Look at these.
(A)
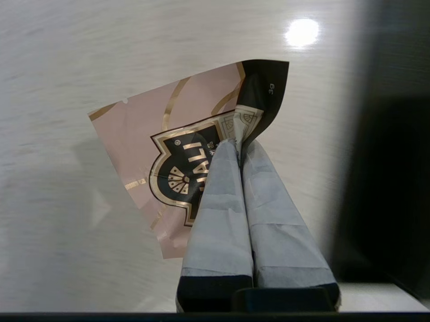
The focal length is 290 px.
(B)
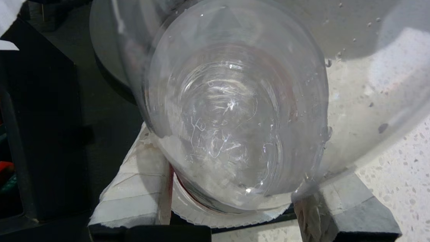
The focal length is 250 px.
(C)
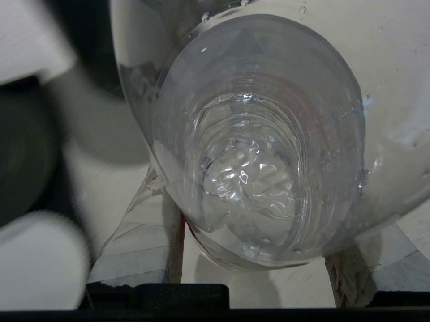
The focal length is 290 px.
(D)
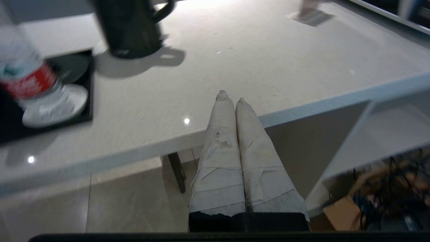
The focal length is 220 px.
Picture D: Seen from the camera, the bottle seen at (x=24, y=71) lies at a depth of 30 cm.
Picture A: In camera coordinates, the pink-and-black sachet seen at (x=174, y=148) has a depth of 14 cm.
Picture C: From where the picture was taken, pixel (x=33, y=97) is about 31 cm away.
